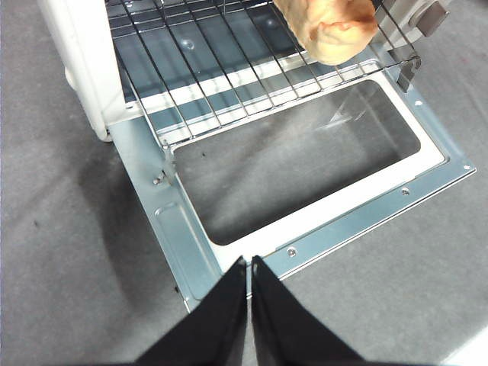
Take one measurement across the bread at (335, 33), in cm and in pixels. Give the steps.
Physical size ≈ 6.5 cm
Edge pixels: (293, 33), (376, 33)
Size in pixels = 376 − 293 = 83 px
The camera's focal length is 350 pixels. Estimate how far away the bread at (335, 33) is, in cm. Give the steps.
Depth = focal length × physical size ÷ size in pixels = 350 × 6.5 ÷ 83 = 27.4 cm
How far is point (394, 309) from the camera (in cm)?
30.5
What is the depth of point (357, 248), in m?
0.320
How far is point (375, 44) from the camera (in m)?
0.371
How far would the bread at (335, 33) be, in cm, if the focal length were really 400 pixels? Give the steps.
Depth = focal length × physical size ÷ size in pixels = 400 × 6.5 ÷ 83 = 31.3 cm
